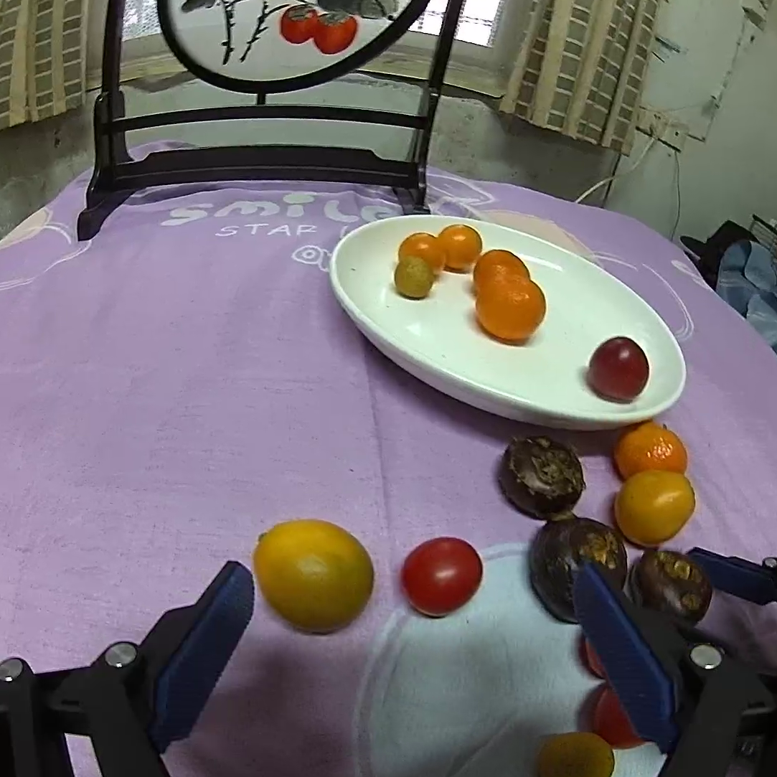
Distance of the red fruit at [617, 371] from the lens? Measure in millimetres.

242 millimetres

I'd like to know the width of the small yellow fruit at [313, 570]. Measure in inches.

1.6 inches

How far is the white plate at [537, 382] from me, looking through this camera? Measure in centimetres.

26.0 centimetres

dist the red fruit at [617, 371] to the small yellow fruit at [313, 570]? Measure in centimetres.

20.6 centimetres

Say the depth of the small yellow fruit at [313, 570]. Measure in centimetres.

13.2 centimetres

